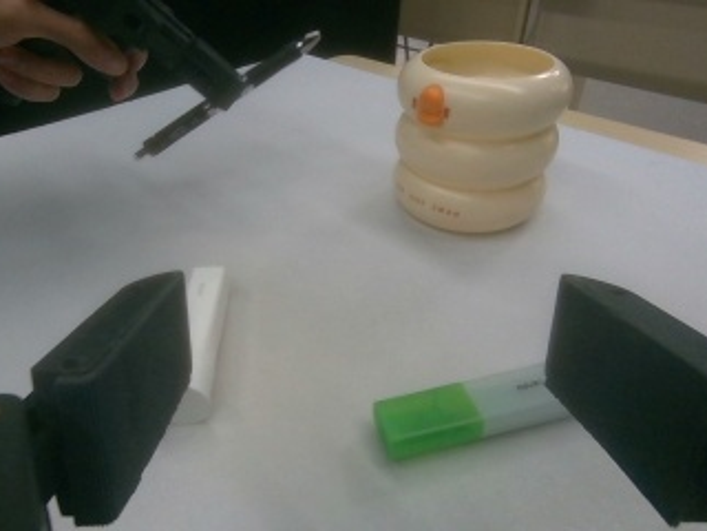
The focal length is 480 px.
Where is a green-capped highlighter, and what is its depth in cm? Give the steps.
Location: (469, 410)
Opposite edges: (463, 383), (477, 441)
Apparent size = sqrt((477 - 463)^2 + (441 - 383)^2) = 60 px
Physical size: about 2.4 cm
Distance = focal length * physical size / apparent size = 480 * 2.4 / 60 = 19.2 cm
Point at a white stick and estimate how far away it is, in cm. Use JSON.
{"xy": [206, 321], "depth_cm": 23.8}
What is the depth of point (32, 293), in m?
0.287
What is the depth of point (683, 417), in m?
0.069
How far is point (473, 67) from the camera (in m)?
0.322
